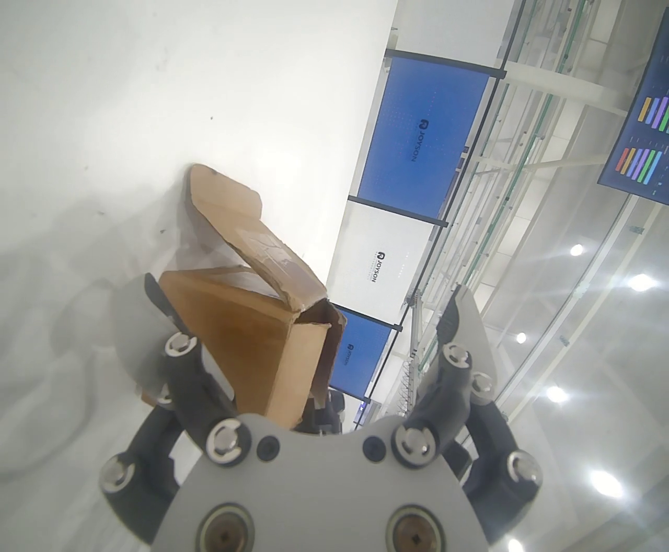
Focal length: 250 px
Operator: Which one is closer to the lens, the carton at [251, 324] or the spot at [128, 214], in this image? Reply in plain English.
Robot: Weighing the carton at [251, 324] against the spot at [128, 214] for camera distance, the nearer is the spot at [128, 214].
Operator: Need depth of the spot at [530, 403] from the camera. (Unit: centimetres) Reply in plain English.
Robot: The distance from the camera to the spot at [530, 403] is 424.8 cm.
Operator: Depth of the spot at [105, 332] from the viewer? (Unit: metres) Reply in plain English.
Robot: Along the camera's viewing axis, the spot at [105, 332] is 0.117 m out.
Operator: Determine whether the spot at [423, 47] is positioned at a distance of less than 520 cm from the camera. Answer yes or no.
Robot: Yes.
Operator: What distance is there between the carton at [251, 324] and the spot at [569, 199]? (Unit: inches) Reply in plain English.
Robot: A string stretched from the carton at [251, 324] to the spot at [569, 199] would measure 194.1 in.
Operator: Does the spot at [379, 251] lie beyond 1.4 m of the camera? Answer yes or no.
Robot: Yes.
